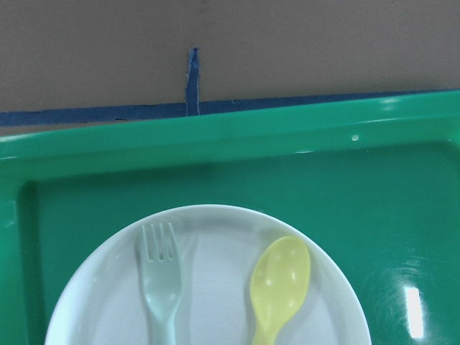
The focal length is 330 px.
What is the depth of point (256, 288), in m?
0.207
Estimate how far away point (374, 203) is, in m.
0.214
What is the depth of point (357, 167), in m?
0.215
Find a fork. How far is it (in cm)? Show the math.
Location: (162, 276)
Edges: (140, 286), (181, 282)
Apparent span = √((181 − 140)² + (286 − 282)²) = 41 px
True span ≈ 2.6 cm
Distance from the camera = focal length × true span ÷ apparent span = 330 × 2.6 ÷ 41 = 20.9 cm
